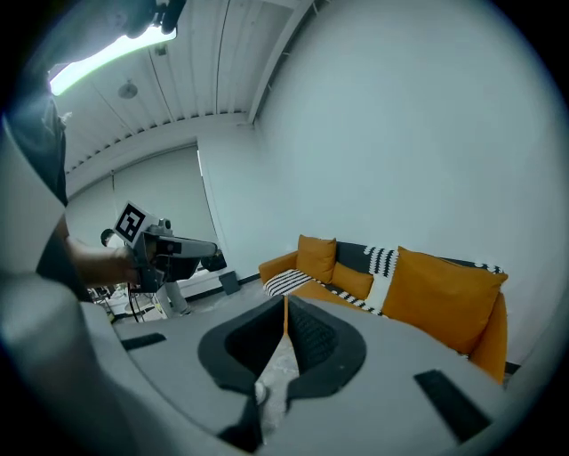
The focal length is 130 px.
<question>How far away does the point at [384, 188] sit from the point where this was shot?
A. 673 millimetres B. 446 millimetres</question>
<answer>A.</answer>
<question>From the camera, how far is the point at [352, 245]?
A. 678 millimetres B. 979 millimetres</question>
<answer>B.</answer>
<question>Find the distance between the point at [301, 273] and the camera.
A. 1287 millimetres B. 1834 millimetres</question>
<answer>A.</answer>
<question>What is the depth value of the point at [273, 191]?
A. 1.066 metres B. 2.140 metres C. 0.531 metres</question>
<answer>B.</answer>
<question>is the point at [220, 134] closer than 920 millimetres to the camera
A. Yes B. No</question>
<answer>B.</answer>
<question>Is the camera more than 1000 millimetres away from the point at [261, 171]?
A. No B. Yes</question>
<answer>B.</answer>
